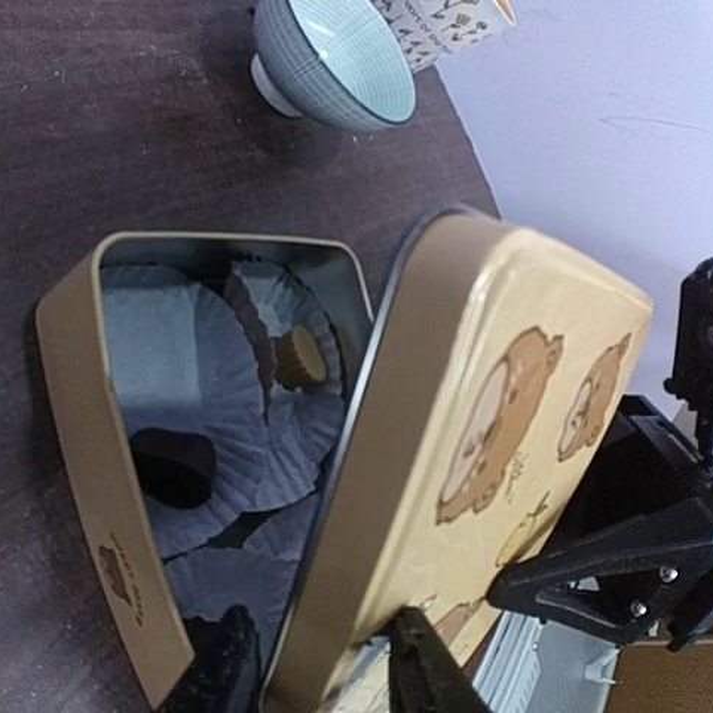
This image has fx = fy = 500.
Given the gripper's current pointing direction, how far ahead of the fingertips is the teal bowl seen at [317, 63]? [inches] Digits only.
6.7
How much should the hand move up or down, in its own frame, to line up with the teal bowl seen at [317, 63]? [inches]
up: 5.2
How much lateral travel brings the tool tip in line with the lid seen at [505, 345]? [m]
right: 0.025
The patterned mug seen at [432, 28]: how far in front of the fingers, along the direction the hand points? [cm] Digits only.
30.8
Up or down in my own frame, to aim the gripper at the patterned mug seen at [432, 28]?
up
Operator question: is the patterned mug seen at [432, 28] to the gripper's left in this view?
no
